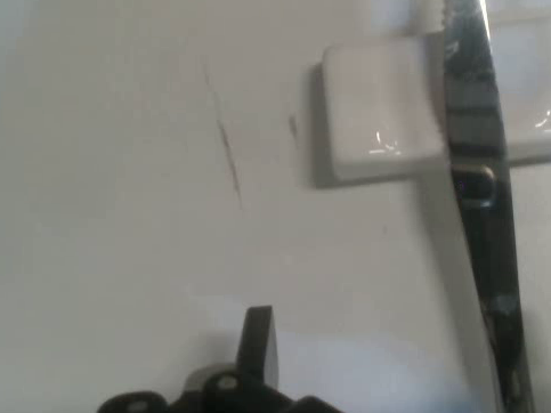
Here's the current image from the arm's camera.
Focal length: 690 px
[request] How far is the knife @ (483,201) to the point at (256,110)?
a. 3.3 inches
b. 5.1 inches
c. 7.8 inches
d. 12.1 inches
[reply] a. 3.3 inches
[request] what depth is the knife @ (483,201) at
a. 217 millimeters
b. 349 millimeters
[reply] a. 217 millimeters
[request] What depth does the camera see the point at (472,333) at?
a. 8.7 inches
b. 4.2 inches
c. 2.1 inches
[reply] a. 8.7 inches
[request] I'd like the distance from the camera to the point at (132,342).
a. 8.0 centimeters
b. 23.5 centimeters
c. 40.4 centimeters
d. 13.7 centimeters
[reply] b. 23.5 centimeters
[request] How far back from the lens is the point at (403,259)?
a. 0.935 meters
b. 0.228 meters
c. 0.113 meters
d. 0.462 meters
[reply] b. 0.228 meters
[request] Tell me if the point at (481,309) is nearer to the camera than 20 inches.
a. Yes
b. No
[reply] a. Yes
